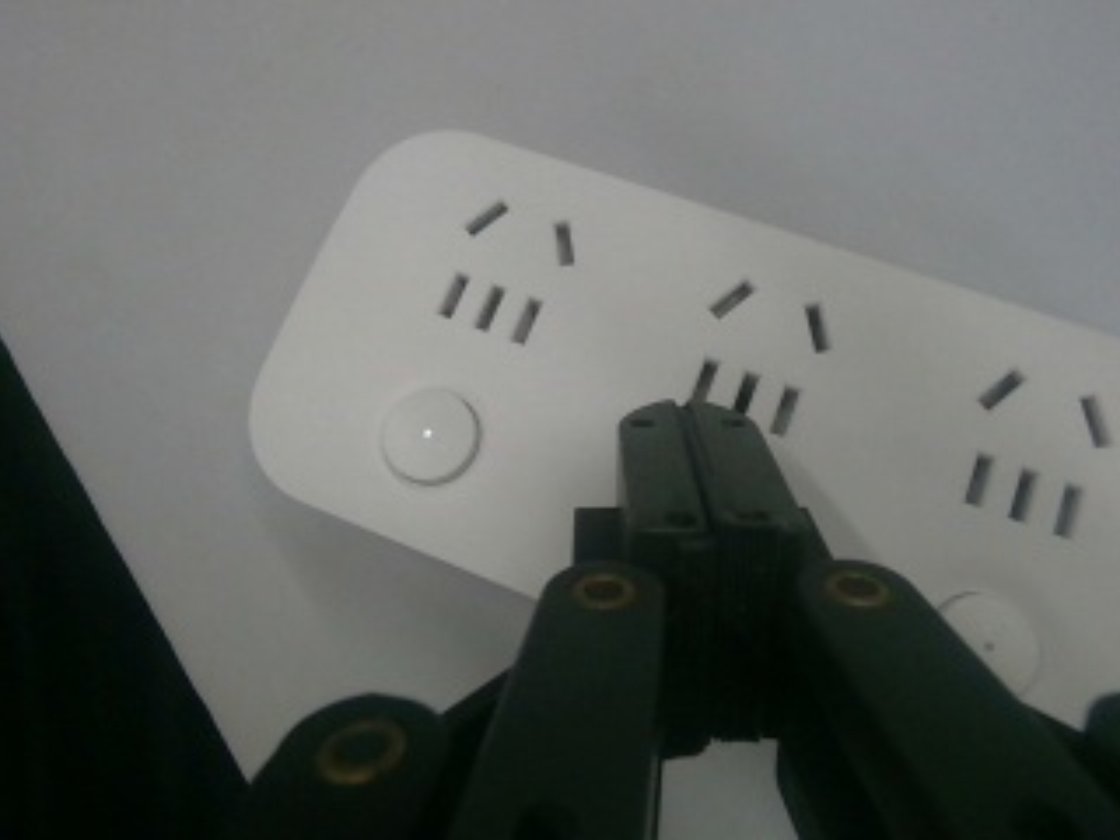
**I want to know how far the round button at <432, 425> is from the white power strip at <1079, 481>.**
95 millimetres.

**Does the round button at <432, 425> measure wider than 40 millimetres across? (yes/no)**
No.

